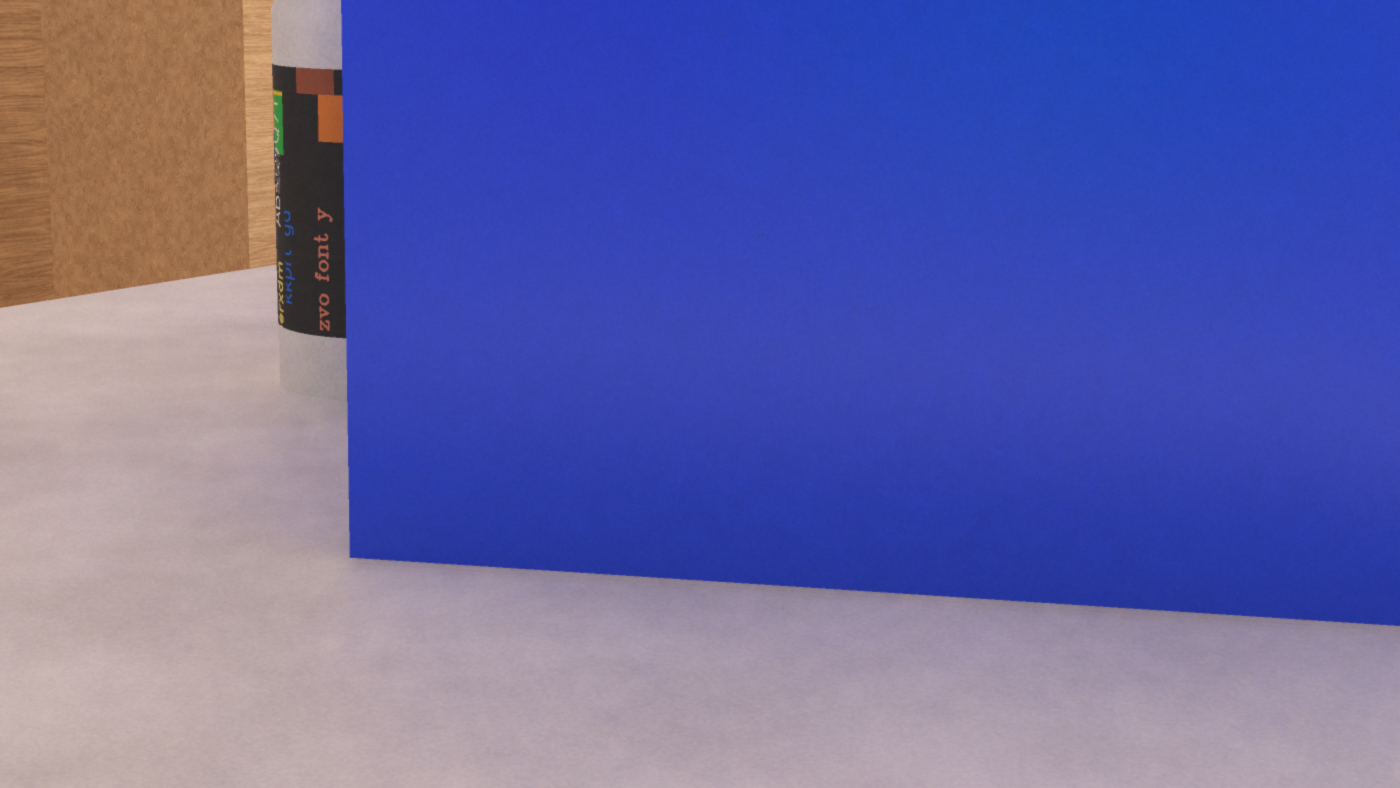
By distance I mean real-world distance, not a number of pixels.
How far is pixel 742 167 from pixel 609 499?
61 millimetres

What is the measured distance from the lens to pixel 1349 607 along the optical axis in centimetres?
31.6

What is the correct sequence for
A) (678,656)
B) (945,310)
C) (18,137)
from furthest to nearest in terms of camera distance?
(18,137), (945,310), (678,656)

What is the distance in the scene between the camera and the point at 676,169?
31.6 cm

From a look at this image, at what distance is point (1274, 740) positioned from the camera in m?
0.27

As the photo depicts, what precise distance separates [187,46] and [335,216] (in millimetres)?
2137

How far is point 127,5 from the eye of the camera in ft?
8.26

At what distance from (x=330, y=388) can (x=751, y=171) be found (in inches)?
6.95

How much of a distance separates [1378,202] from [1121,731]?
0.10 m

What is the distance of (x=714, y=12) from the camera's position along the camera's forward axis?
310mm

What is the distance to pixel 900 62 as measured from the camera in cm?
30.8

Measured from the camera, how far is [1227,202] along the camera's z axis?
305 mm

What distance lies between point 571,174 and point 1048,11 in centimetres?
8.0

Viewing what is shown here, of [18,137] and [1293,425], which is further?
[18,137]

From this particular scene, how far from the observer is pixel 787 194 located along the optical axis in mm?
314

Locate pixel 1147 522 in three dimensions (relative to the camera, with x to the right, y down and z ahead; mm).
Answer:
(73, 21, 318)

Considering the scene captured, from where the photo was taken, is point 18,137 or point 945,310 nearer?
point 945,310

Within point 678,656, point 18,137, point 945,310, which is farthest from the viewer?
point 18,137

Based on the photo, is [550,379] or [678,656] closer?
[678,656]

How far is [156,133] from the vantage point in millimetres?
2529

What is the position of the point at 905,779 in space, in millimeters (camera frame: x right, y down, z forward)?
(27, 50, 252)

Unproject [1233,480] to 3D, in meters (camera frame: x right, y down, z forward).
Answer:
(0.086, 0.014, 0.314)

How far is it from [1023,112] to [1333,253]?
5.3 centimetres
